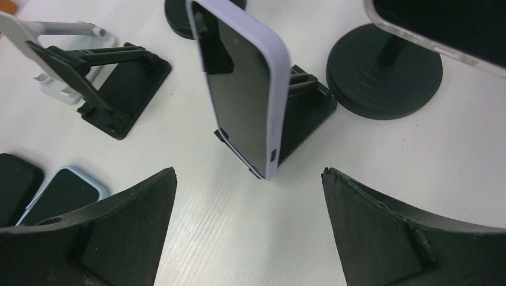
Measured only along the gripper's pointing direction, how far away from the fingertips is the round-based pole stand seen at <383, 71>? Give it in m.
0.141 m
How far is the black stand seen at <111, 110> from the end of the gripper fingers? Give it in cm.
21.7 cm
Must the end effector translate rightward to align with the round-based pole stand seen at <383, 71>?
yes
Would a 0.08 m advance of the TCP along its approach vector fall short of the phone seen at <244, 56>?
no
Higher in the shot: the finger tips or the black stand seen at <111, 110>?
the black stand seen at <111, 110>
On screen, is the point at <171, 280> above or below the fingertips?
below
